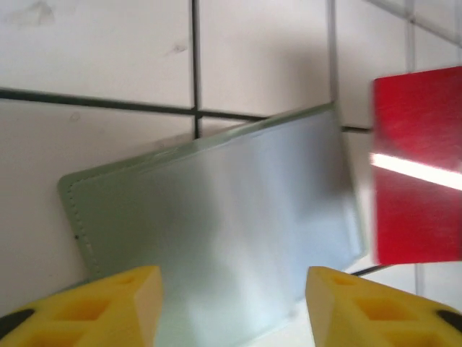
Output the position of the red card minus the position of the fingertips, along camera axes x forward, y left, z up, in cm. -> (2.5, -7.8, 3.8)
